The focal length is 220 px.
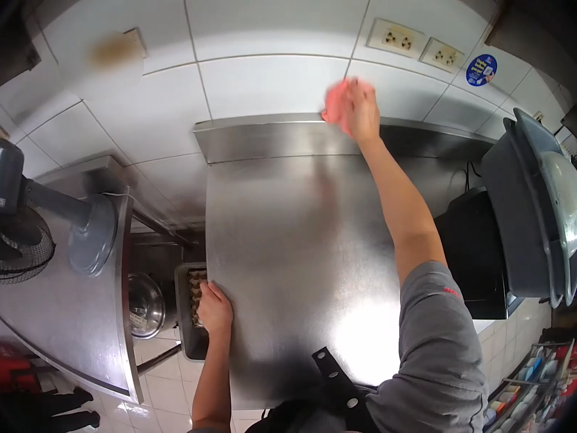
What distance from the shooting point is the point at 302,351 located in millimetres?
464

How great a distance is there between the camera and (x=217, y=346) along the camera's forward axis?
1.309 ft

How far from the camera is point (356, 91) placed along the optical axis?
0.40 meters

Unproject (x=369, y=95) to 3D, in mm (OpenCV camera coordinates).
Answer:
(170, -252, 390)

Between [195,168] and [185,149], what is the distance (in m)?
0.12

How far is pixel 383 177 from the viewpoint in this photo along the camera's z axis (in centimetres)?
38.0

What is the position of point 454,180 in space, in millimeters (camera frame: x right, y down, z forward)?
(680, -145, 712)

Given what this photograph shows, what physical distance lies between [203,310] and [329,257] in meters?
0.33

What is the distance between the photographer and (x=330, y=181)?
75.3cm

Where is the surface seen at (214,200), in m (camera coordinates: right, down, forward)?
(-0.196, -0.043, 0.569)

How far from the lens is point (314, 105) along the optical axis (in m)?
0.54

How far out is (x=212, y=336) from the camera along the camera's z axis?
16.38 inches

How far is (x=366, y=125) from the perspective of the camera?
407mm

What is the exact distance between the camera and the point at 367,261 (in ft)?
1.77
